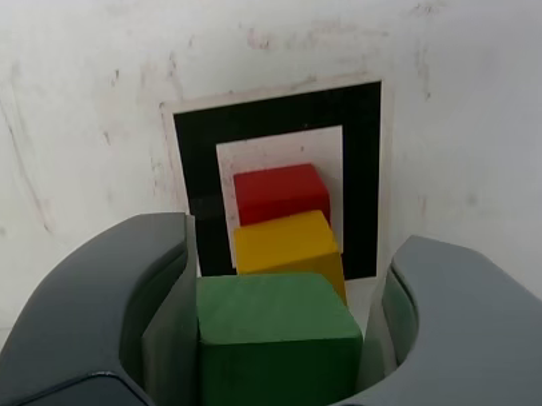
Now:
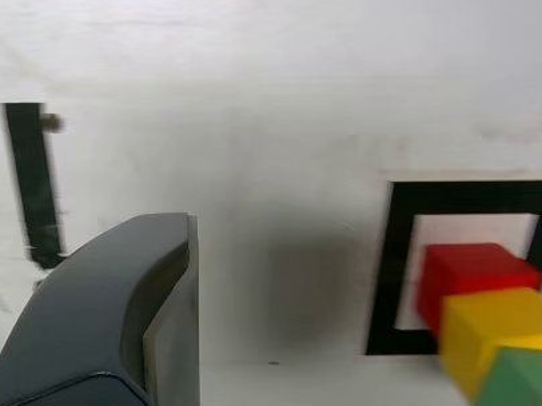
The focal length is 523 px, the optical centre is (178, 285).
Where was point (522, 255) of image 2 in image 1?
[340, 173]
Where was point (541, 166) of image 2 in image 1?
[332, 72]
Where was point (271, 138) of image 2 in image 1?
[34, 87]
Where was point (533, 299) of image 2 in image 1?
[303, 221]
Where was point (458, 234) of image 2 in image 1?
[264, 159]
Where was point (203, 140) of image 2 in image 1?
out of view
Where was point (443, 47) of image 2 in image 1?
out of view
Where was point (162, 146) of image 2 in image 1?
out of view
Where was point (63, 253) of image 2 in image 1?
out of view
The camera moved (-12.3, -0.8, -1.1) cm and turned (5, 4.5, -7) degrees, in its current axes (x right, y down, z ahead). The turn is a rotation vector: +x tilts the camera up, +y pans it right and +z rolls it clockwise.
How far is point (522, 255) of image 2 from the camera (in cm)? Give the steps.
Same point in image 1: (340, 173)
Lens distortion: small
Corrected for the turn = (340, 173) rotated by (-5, -4.5, 7) degrees = (303, 239)
Disparity in x = 303 - 522 = -219 px
Pixels from centre = 303 - 178 = 125 px
Depth = (focal length * move right - pixels from centre * move ahead) / disparity = (523 * (-12.3) - 125 * (-1.1)) / (-219) = (-6432.9 - (-137.5)) / (-219) = -6295.4 / (-219) = 28.7 cm
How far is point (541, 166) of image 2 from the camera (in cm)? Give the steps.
Same point in image 1: (332, 72)
Lens distortion: small
Corrected for the turn = (332, 72) rotated by (-5, -4.5, 7) degrees = (305, 144)
Disparity in x = 305 - 541 = -236 px
Pixels from centre = 305 - 178 = 127 px
Depth = (focal length * move right - pixels from centre * move ahead) / disparity = (523 * (-12.3) - 127 * (-1.1)) / (-236) = (-6432.9 - (-139.7)) / (-236) = -6293.2 / (-236) = 26.7 cm
